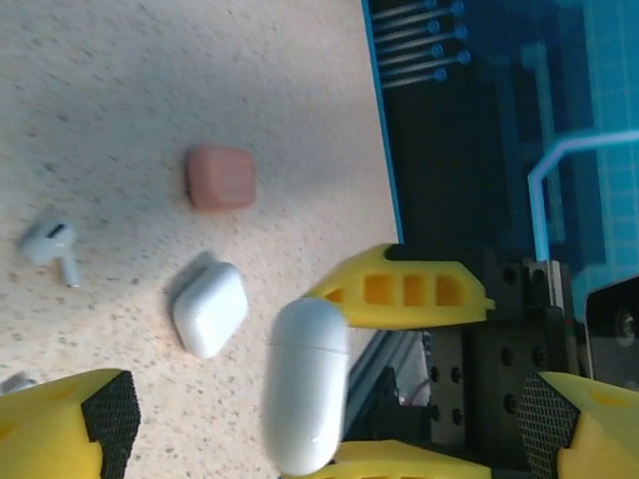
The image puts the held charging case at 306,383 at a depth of 11.9 centimeters.
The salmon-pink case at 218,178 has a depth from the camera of 30.7 centimeters.
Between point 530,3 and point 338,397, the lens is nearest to point 338,397.
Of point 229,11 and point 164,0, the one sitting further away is point 229,11.
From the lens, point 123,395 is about 9.0 centimeters away.
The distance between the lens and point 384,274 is 16.5 centimeters.
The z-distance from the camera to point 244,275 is 36.2 centimeters.
